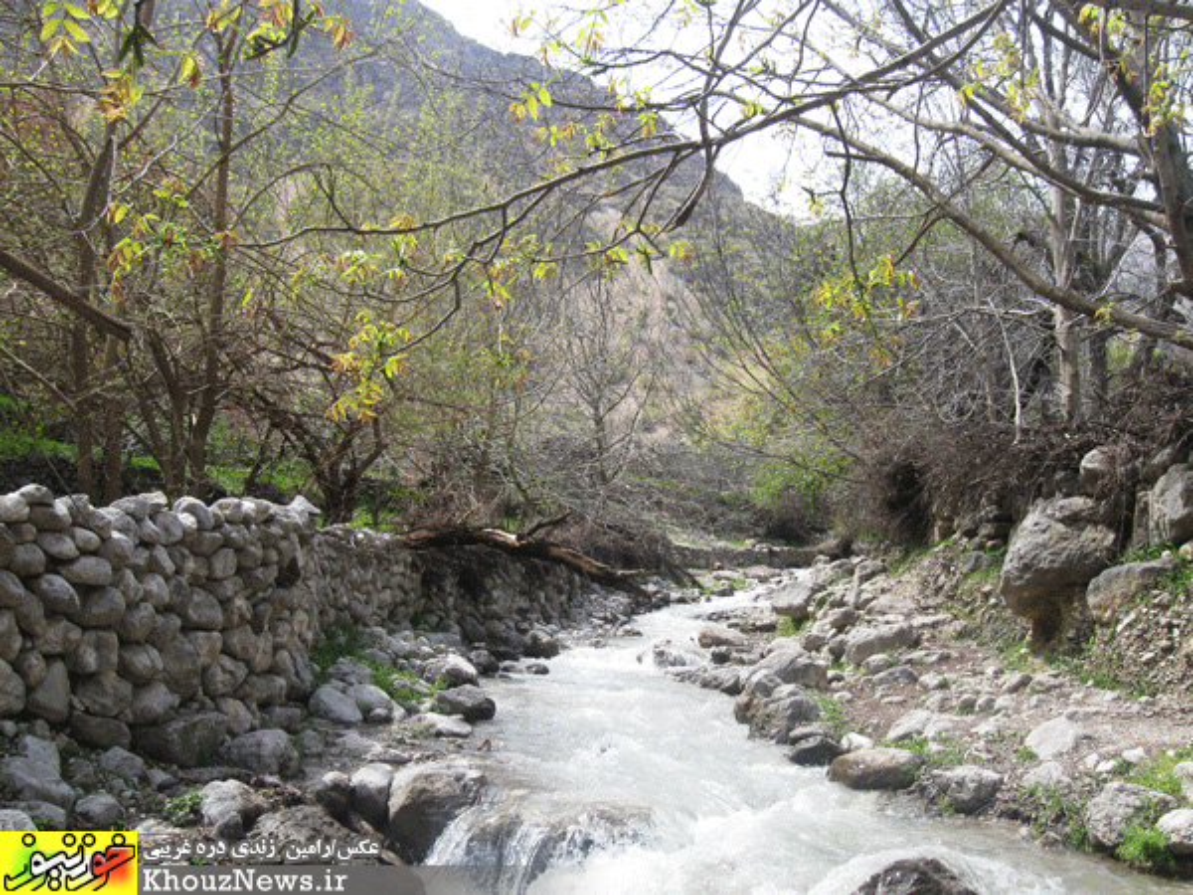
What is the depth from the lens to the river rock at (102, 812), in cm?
370.5
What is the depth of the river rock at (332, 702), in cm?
591.0
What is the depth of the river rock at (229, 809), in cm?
393.8
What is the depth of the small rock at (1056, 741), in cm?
502.7
